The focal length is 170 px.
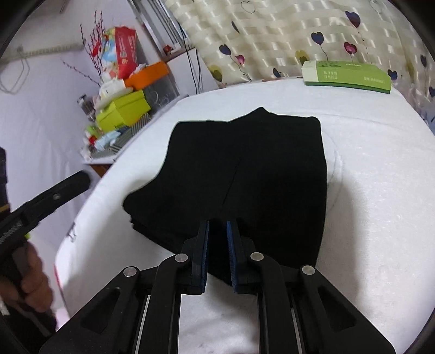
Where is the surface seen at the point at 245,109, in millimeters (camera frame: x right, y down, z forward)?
(60, -150, 318)

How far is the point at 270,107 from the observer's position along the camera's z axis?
28.6 cm

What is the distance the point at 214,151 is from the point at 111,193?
237 millimetres

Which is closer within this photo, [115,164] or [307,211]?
[307,211]

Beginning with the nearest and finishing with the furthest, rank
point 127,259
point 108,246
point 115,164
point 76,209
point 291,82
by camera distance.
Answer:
point 127,259 < point 108,246 < point 291,82 < point 115,164 < point 76,209

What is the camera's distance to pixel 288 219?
0.395 ft

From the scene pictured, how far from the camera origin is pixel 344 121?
7.26 inches

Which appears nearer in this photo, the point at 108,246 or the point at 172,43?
the point at 108,246

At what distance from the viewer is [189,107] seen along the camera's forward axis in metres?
0.480

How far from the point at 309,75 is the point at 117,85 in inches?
25.65

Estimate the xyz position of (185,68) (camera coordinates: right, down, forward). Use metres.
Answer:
(-0.140, -0.528, 0.632)

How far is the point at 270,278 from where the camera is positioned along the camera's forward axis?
60mm

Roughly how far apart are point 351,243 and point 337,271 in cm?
2.6

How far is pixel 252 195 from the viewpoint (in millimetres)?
150

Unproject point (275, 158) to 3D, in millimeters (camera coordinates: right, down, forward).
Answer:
(61, -25, 164)

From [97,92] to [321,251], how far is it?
1.336 m

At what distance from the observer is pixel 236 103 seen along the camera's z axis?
0.357m

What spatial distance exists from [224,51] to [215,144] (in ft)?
1.400

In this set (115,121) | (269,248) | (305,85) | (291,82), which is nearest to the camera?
(269,248)

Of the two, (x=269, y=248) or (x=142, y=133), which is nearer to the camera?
(x=269, y=248)

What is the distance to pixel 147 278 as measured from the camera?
0.216ft

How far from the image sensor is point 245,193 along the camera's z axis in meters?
0.154

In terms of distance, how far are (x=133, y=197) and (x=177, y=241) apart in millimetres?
116
